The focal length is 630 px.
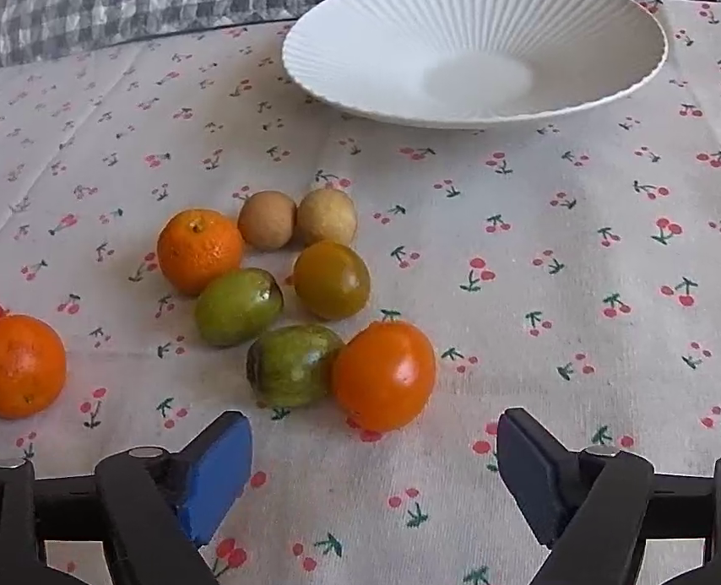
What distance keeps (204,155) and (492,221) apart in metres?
0.171

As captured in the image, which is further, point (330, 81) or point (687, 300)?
point (330, 81)

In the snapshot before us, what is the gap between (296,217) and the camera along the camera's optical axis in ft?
0.910

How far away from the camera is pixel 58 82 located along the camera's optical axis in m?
0.474

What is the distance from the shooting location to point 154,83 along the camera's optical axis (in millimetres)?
433

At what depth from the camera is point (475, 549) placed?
0.176 metres

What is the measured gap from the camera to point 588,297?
237mm

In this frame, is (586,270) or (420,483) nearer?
(420,483)

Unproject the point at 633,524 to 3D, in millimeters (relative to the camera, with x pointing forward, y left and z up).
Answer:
(71, -35, -30)

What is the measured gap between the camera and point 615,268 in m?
0.244

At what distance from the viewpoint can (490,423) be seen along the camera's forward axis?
0.206 m

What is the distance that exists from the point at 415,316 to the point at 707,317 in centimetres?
11.6

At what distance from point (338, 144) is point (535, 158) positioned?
0.341 ft

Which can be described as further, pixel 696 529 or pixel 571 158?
pixel 571 158

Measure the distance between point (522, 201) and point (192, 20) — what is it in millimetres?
335

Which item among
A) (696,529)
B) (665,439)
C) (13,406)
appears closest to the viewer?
(696,529)

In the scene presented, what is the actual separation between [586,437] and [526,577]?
5.2 cm

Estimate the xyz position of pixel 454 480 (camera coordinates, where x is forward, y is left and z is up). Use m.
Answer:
(0.193, -0.030, -0.060)

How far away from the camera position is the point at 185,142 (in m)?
0.364

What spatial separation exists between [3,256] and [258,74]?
8.04 inches

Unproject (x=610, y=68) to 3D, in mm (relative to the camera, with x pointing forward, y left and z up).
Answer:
(312, -137, 123)

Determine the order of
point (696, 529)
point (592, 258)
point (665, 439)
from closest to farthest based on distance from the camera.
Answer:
point (696, 529) < point (665, 439) < point (592, 258)

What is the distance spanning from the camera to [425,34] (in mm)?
385
